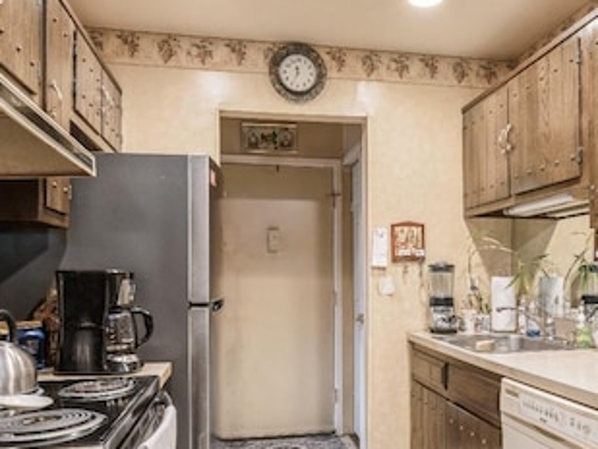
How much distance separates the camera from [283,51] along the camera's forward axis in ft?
10.5

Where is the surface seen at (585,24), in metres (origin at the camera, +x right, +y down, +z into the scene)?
(1.13, -0.78, 2.18)

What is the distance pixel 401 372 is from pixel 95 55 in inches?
86.4

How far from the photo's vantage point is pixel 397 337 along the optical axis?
313cm

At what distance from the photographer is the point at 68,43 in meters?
2.37

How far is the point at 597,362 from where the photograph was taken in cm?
192

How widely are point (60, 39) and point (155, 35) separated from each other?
96cm

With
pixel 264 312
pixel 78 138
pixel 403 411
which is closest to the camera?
pixel 78 138

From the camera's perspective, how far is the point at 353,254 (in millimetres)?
4068

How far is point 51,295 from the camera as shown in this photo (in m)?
2.35

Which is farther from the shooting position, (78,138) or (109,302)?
(78,138)

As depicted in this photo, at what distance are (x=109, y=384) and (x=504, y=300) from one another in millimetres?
2069

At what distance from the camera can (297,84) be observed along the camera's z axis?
3.18 meters

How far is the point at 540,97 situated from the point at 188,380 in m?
1.92

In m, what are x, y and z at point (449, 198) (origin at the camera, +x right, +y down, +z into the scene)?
(0.90, -0.15, 3.25)

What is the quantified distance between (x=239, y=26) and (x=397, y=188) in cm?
118

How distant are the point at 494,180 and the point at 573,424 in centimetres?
163

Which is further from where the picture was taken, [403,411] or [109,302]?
[403,411]

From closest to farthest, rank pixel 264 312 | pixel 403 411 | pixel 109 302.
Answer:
1. pixel 109 302
2. pixel 403 411
3. pixel 264 312

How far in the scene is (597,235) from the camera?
259 cm

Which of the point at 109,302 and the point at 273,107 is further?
the point at 273,107

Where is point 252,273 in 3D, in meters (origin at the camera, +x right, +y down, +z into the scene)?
(-0.33, 0.39, 4.34)

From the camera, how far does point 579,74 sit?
219 centimetres
